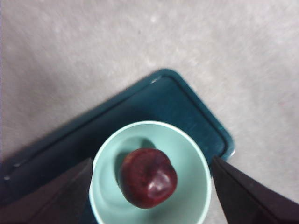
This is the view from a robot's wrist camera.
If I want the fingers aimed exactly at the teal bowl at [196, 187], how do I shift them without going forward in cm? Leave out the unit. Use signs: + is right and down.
[4.6, 8.7]
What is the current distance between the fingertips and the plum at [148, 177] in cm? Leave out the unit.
9.5
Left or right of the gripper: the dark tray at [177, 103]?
right
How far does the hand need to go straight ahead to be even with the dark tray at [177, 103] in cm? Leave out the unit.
19.1
